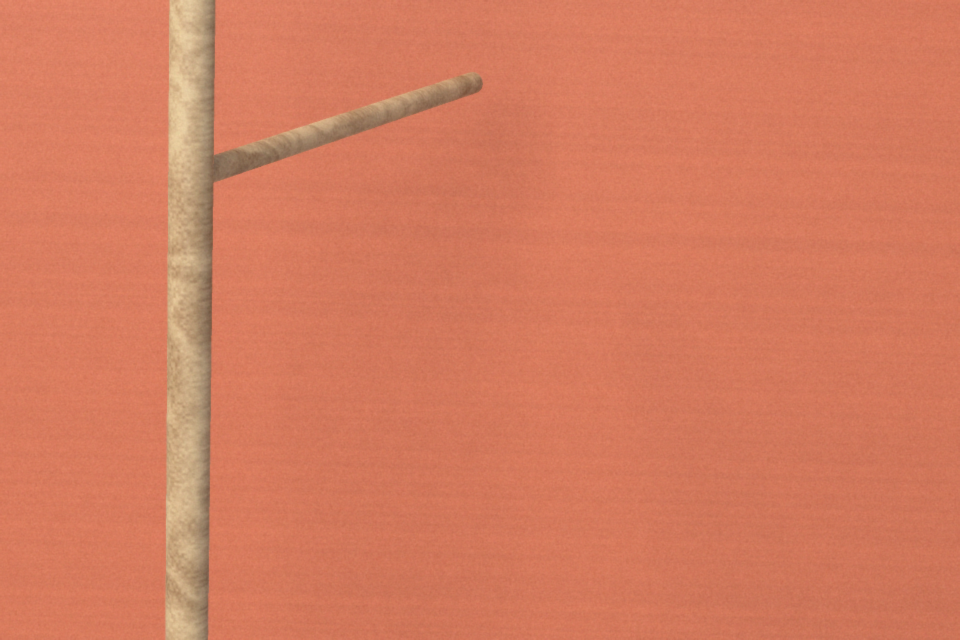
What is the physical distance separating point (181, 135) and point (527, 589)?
318mm

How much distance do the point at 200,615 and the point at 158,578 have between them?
0.23 metres

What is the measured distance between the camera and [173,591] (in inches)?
24.29

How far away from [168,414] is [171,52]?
0.314 ft

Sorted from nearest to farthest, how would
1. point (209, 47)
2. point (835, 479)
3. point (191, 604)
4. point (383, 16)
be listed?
point (209, 47)
point (191, 604)
point (383, 16)
point (835, 479)

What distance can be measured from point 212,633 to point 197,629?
235 mm

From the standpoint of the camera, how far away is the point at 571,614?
853 millimetres

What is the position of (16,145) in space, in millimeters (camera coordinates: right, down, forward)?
(-160, -60, 800)

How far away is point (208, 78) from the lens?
1.906ft

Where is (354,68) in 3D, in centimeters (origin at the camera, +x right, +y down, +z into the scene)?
(-4.3, -8.7, 79.6)

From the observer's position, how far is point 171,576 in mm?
616

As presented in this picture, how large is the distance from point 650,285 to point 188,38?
0.28m

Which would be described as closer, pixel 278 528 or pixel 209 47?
pixel 209 47

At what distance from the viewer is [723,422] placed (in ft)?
2.74

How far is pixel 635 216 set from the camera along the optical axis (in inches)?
32.01

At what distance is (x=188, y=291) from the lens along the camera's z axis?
59.4 centimetres

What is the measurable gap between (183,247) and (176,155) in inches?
0.94

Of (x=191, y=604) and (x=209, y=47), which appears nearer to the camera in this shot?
(x=209, y=47)

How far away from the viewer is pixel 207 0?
1.887 ft

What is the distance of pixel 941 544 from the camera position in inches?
33.46

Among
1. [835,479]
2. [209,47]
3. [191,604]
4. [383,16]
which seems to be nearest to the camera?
[209,47]

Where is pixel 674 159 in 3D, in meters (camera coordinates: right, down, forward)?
(0.068, -0.056, 0.808)
